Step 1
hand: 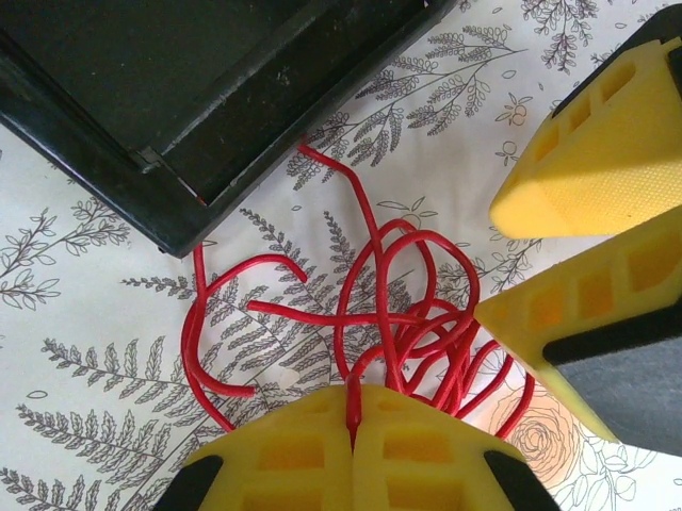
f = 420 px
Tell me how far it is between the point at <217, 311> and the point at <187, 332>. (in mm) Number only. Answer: 11
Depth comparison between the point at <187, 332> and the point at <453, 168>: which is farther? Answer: point at <453, 168>
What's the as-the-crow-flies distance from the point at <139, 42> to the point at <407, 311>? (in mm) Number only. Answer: 128
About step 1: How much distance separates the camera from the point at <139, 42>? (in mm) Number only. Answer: 136
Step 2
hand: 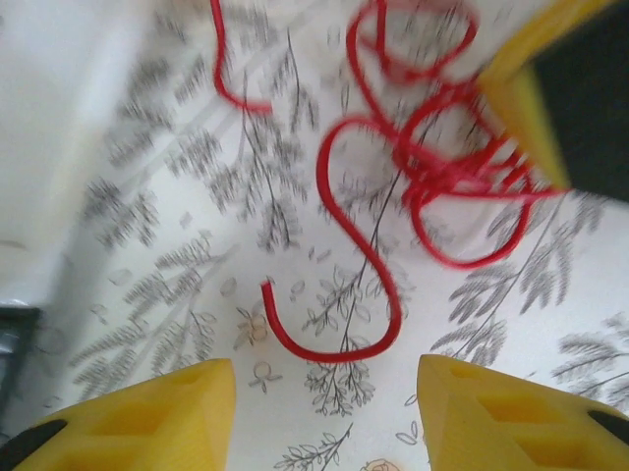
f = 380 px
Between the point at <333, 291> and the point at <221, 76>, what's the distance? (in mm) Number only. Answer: 84
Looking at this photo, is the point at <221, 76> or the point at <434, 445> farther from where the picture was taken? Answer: point at <221, 76>
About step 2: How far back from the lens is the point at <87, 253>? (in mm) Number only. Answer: 129
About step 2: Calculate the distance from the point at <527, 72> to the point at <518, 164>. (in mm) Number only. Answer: 56
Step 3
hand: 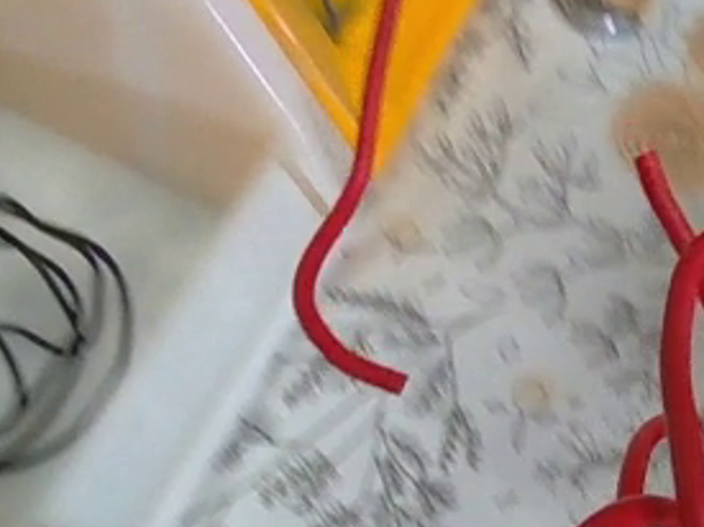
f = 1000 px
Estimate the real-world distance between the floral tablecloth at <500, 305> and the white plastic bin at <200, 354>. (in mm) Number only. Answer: 90
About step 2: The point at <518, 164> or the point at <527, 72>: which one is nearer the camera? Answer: point at <527, 72>
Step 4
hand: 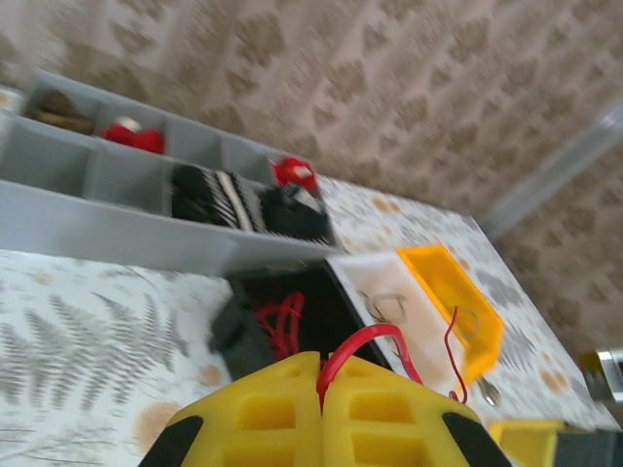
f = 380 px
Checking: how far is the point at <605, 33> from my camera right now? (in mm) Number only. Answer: 617
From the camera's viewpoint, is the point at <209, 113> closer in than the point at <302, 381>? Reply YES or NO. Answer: NO.
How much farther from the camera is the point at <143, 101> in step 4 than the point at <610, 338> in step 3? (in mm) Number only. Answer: 250
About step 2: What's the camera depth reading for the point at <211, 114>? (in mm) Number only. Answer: 132
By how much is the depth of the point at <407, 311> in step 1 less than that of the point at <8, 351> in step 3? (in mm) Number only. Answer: 95
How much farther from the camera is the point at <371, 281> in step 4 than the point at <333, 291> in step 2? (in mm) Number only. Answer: 357
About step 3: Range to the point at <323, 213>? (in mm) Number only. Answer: 229
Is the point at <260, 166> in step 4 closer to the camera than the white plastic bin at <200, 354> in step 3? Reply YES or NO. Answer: NO.
